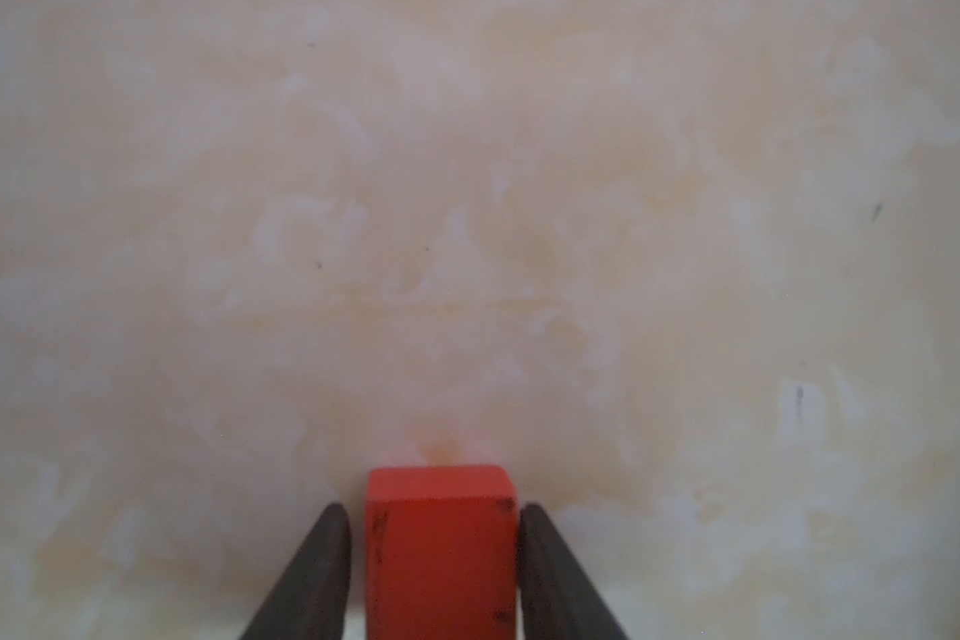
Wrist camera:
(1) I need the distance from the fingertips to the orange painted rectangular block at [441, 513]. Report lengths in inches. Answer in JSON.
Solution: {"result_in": 0.4}
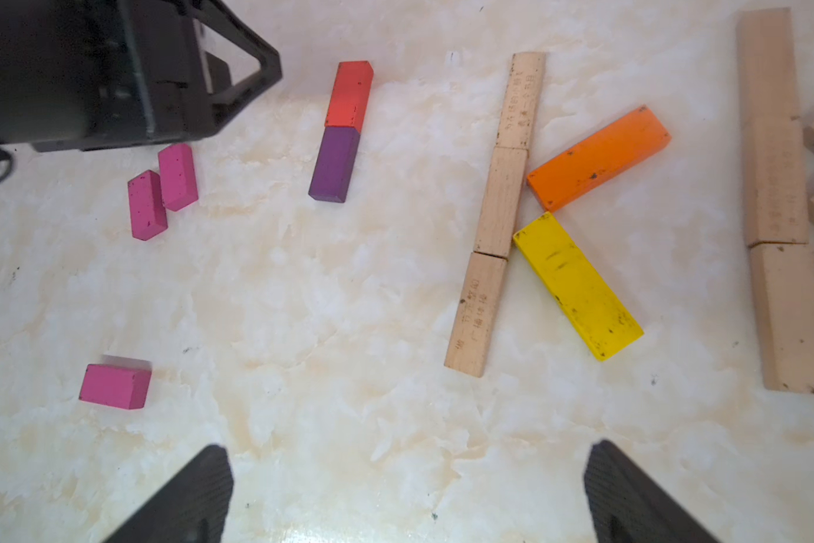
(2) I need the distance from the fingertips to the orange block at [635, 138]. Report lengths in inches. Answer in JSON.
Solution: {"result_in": 10.2}
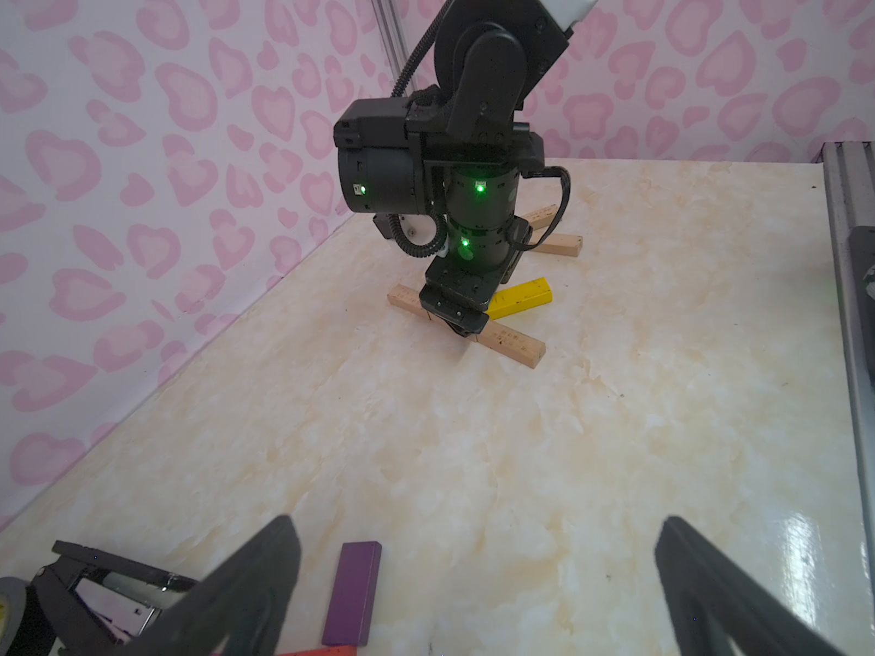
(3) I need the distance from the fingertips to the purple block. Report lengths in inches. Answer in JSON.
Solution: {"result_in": 9.3}
